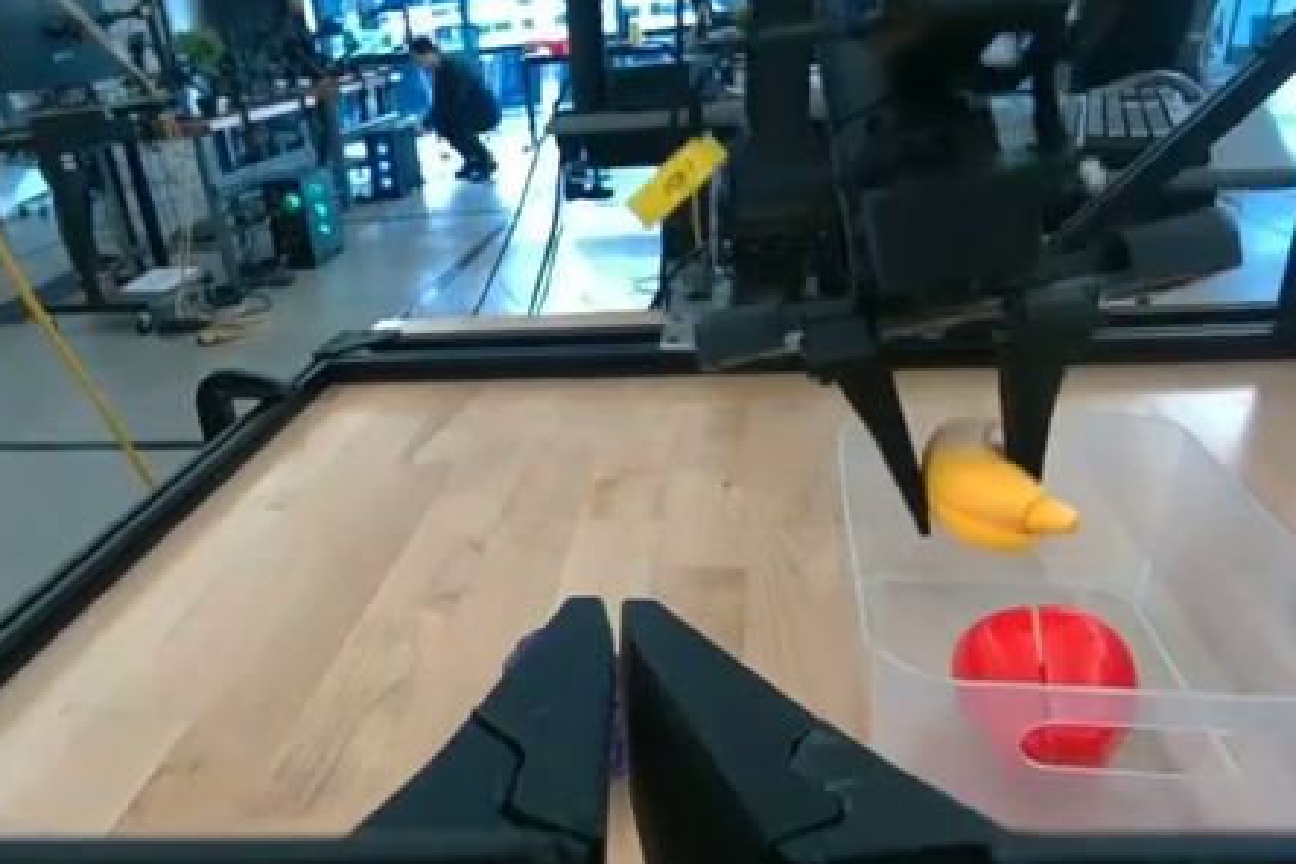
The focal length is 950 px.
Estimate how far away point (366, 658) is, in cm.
44.2
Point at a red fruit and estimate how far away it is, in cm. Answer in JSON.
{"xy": [1028, 646], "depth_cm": 31.8}
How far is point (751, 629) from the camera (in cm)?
43.2
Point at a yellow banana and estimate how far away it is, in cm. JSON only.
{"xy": [988, 503], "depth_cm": 32.3}
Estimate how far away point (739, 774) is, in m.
0.07
